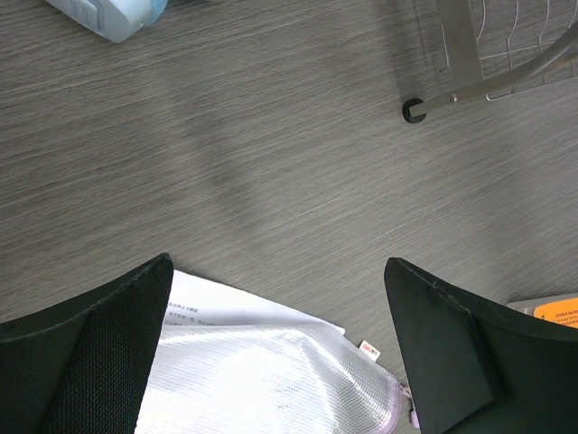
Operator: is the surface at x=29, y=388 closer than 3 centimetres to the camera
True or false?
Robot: false
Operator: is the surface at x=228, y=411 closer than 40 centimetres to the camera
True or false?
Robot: true
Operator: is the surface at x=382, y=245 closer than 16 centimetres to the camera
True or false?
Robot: false
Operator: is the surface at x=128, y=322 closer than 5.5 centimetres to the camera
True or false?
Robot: false
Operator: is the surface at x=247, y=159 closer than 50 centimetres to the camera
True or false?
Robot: true
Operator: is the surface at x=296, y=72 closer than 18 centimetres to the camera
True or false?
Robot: false
